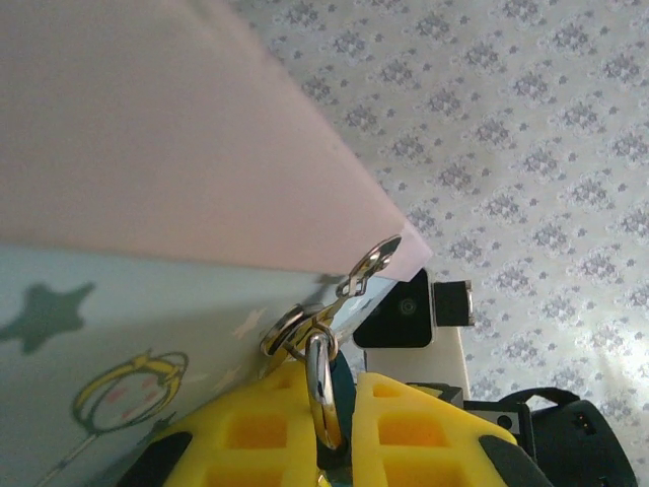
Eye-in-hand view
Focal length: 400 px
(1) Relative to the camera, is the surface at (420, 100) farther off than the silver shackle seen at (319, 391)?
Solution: Yes
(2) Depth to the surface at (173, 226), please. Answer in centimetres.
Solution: 4.1 centimetres
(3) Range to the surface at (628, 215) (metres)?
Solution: 0.600 metres
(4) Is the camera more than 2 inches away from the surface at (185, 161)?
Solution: No
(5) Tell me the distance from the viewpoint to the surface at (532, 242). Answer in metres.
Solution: 0.618 metres
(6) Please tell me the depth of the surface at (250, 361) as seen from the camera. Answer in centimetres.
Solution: 7.6 centimetres
